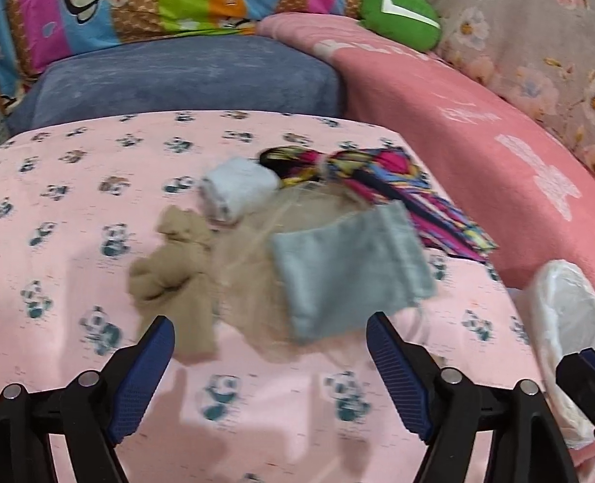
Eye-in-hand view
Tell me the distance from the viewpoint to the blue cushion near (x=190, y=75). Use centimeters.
49.7 centimeters
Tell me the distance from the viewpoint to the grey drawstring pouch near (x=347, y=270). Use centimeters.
18.8 centimeters
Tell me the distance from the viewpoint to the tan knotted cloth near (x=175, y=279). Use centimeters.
17.9 centimeters
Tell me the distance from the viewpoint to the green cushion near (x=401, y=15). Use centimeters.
88.1 centimeters
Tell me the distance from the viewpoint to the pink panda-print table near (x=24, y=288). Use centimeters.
16.8 centimeters
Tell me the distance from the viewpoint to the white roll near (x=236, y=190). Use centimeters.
22.4 centimeters
